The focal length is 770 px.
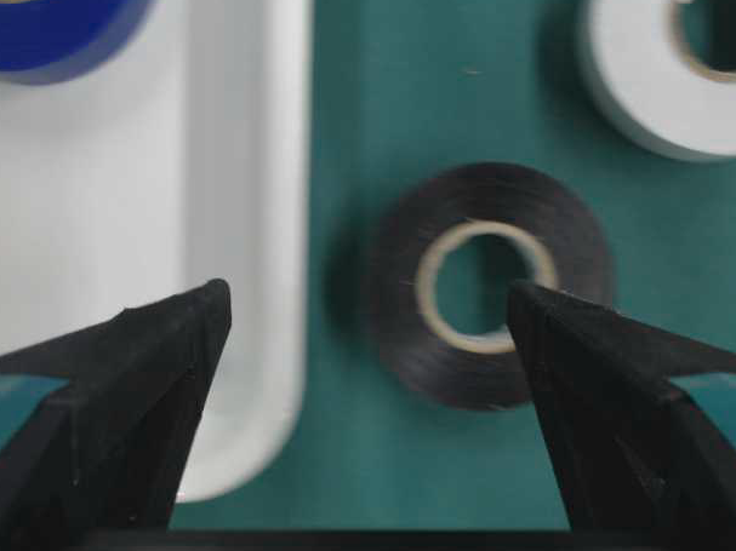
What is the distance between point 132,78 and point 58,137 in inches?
1.14

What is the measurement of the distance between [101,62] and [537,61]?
129 mm

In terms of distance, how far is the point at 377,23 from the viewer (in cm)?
23.1

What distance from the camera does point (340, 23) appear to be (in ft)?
0.757

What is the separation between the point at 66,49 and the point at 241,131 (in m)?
0.053

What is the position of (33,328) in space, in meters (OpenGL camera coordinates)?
(-0.102, -0.016, -0.232)

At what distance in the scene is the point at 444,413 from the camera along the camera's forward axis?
233 millimetres

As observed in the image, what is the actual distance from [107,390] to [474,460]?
151mm

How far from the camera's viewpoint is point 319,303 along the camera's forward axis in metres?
0.232

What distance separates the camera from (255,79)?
204 mm

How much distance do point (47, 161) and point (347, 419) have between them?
12.0 cm

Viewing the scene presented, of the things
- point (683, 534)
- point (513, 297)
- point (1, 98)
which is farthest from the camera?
point (1, 98)

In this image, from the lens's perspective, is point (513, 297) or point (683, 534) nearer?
point (683, 534)

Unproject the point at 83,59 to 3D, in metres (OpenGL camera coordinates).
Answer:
(-0.081, 0.061, -0.216)

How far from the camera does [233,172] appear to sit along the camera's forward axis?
0.227 meters

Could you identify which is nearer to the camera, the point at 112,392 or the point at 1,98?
the point at 112,392

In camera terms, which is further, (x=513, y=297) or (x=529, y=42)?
(x=529, y=42)

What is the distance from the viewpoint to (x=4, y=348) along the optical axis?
0.232 m

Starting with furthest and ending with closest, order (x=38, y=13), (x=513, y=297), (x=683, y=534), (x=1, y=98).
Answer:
(x=1, y=98) > (x=38, y=13) > (x=513, y=297) > (x=683, y=534)

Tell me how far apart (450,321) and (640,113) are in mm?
79

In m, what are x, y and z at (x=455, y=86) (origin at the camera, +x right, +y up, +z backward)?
(0.026, 0.057, -0.231)

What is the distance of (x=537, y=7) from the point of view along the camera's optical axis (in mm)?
231

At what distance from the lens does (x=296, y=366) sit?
0.632 ft
